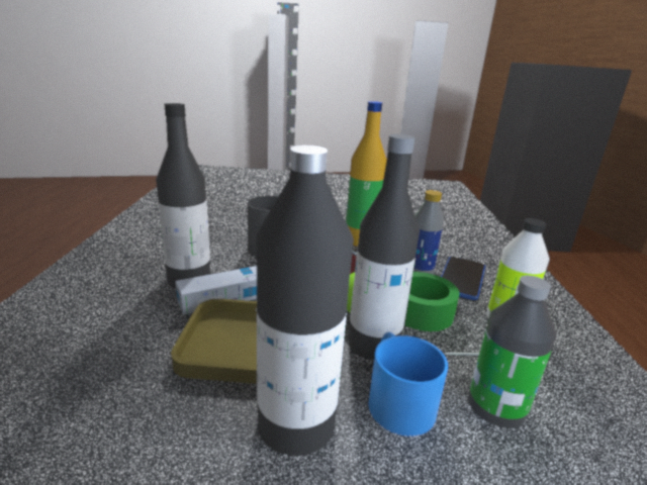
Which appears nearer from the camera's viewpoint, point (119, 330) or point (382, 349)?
point (382, 349)

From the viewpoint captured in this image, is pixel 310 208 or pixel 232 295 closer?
pixel 310 208

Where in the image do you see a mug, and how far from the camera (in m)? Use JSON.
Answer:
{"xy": [401, 396], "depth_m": 0.446}

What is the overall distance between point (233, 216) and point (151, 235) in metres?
0.205

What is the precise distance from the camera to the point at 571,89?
2.167 m

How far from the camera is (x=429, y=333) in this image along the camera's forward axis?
64.2cm

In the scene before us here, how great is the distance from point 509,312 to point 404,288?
5.19 inches

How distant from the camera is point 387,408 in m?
0.462

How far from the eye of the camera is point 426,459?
17.36 inches

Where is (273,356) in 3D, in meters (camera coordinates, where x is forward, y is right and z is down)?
(0.388, -0.047, 0.106)

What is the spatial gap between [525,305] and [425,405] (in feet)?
0.497

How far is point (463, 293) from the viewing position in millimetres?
744

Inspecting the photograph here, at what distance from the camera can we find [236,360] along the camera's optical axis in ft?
1.831

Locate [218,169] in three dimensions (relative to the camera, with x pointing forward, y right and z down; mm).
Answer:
(1425, -358, -251)

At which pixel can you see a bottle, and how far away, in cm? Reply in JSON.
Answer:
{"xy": [182, 203], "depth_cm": 65.2}

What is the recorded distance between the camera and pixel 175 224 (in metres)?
0.665

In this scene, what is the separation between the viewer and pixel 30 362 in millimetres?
536

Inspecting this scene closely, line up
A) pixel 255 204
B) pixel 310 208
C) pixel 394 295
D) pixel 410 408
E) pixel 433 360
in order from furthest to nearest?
pixel 255 204 > pixel 394 295 > pixel 433 360 > pixel 410 408 > pixel 310 208

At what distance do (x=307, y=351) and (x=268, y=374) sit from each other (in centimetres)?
5.4
